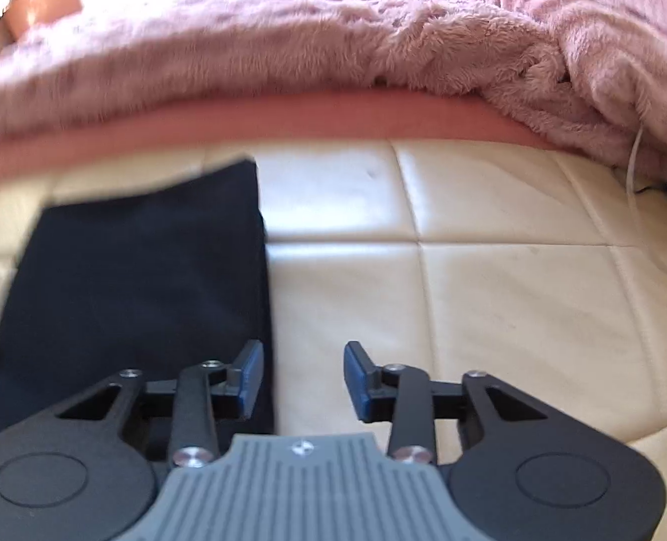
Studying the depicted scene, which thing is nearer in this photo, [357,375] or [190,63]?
[357,375]

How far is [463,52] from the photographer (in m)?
0.358

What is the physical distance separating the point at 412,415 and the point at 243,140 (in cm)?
36.1

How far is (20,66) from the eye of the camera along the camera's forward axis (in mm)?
365

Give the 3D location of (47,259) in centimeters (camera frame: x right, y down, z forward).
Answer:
(-25.9, -0.8, 26.6)

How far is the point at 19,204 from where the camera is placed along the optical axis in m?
0.335

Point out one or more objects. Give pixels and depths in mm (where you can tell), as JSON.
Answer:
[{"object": "pants", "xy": [144, 294], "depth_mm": 249}, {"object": "fluffy pink blanket", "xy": [309, 40], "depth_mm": 360}, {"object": "pink sheet", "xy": [259, 120], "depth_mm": 383}, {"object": "white cable", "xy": [630, 178]}]

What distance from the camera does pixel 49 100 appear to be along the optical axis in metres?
0.357

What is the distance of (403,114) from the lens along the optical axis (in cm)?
38.8

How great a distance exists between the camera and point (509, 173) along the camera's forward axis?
33.4 centimetres

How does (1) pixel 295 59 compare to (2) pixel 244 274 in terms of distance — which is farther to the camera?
(1) pixel 295 59

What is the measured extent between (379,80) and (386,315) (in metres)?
0.300

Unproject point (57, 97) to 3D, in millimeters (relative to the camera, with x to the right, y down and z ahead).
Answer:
(-368, -234, 357)

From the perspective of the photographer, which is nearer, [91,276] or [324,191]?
[91,276]

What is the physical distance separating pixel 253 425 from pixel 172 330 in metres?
0.095

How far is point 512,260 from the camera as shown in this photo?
27.0 centimetres

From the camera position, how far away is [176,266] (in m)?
0.262

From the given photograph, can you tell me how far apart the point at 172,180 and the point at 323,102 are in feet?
0.625
